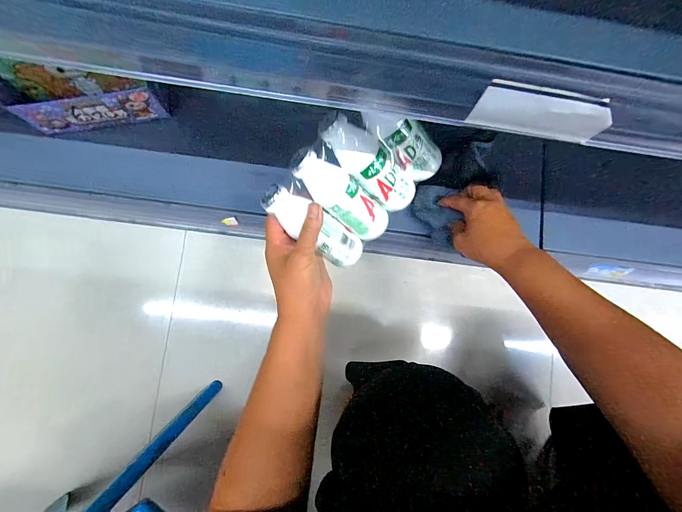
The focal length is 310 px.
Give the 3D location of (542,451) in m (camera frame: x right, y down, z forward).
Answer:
(0.399, 0.387, 0.612)

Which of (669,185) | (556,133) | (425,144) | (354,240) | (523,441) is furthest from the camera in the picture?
(523,441)

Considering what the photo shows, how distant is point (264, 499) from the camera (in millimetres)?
292

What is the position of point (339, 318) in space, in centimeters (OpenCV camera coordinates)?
(-0.4, 13.3, 65.4)

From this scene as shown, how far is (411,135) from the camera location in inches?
13.85

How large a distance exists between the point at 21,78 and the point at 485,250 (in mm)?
645

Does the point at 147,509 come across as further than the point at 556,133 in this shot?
Yes

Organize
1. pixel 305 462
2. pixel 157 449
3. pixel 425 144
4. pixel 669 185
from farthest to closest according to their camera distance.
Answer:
pixel 669 185 → pixel 157 449 → pixel 425 144 → pixel 305 462

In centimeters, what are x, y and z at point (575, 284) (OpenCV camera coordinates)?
(25.2, 3.1, 33.2)

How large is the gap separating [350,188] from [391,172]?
2.17 inches

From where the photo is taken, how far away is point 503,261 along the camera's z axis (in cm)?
37.2

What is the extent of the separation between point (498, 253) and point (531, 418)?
0.486 m

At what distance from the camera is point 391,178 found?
369 millimetres

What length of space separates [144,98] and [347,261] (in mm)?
366

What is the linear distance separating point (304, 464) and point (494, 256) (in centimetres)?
31.9

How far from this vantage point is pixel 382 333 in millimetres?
682

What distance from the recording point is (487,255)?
1.261 ft

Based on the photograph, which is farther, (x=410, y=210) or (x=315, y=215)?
(x=410, y=210)

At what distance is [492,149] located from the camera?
504mm

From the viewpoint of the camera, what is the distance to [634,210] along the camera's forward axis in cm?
59.8

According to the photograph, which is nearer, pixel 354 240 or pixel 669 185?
pixel 354 240

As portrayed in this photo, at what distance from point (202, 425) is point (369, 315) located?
392mm

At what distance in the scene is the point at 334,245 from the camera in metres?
0.383
